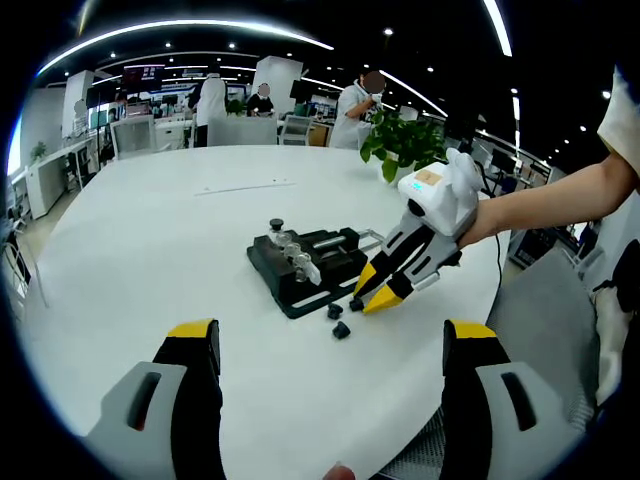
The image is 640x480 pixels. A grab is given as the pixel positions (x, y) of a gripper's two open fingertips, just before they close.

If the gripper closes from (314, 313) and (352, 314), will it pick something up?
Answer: Yes

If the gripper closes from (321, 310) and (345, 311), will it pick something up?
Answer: Yes

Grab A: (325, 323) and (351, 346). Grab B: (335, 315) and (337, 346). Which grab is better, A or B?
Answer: A

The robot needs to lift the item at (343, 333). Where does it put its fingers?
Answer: [[324, 327], [356, 340]]

